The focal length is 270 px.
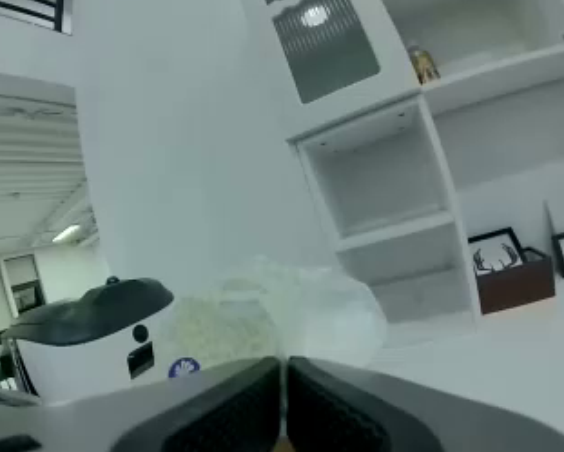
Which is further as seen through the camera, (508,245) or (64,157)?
(64,157)

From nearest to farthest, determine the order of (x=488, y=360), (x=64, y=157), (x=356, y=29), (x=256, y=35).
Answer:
(x=488, y=360)
(x=356, y=29)
(x=256, y=35)
(x=64, y=157)

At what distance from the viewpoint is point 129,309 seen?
2.418 ft

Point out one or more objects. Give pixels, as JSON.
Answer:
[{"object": "pack", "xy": [271, 304]}]

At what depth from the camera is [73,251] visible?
471.8 centimetres

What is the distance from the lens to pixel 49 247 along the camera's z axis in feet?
15.972

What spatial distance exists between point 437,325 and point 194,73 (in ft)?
3.928

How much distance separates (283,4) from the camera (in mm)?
551

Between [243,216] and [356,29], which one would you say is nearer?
[356,29]

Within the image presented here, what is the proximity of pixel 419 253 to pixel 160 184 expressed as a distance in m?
1.049

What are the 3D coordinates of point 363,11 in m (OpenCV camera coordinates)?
(0.170, -0.455, 0.482)

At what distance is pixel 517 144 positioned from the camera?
1.931ft

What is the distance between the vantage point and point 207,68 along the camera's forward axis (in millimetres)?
978

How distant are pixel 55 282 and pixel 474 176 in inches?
275.85

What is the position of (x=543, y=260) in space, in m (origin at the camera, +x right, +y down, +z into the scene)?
(0.583, 0.076, 0.468)

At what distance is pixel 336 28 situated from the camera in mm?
516

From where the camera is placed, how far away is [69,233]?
14.437 ft

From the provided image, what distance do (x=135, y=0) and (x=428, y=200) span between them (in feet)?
5.647
